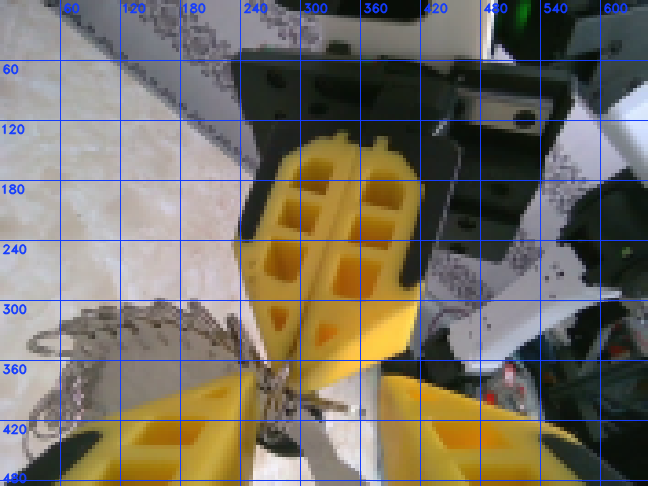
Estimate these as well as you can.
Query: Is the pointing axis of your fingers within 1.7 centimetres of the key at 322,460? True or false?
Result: False.
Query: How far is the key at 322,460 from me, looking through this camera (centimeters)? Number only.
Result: 11
